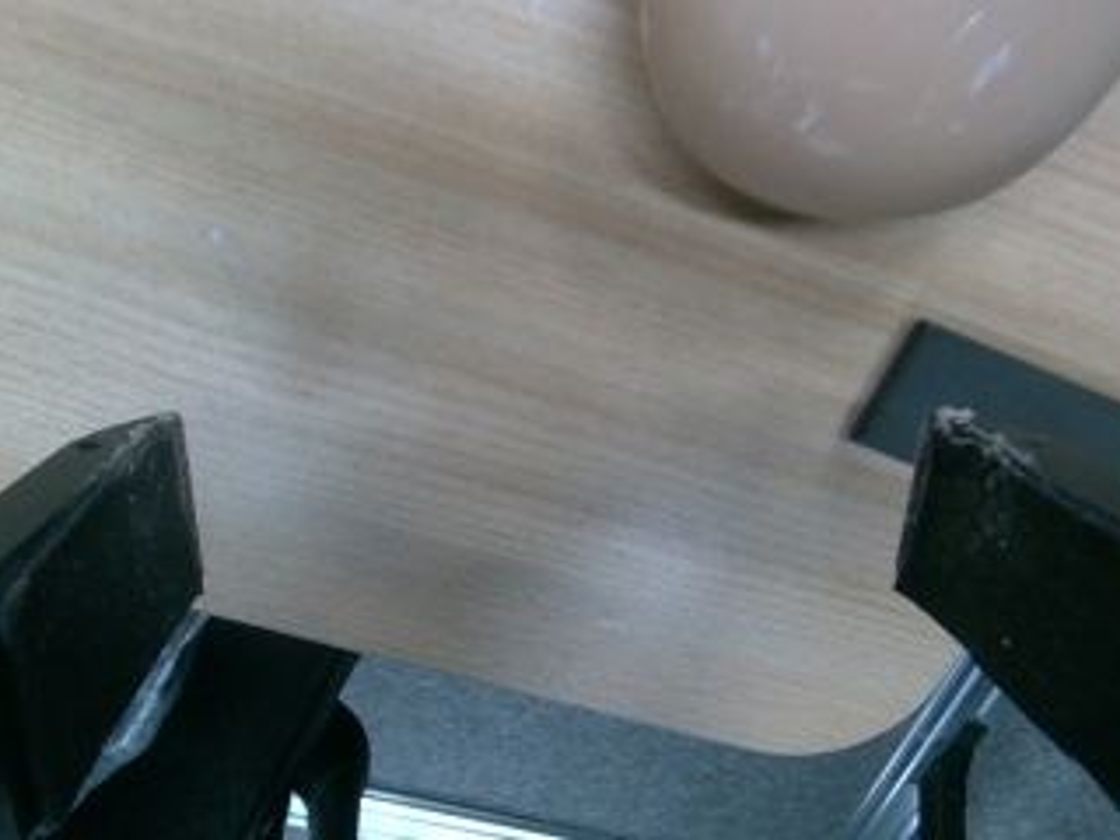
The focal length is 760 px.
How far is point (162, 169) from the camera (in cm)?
10.3
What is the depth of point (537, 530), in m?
0.125
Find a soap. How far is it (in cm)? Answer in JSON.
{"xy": [883, 85], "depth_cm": 7.6}
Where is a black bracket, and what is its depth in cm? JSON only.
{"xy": [992, 397], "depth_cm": 11.1}
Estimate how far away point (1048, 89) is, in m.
0.076
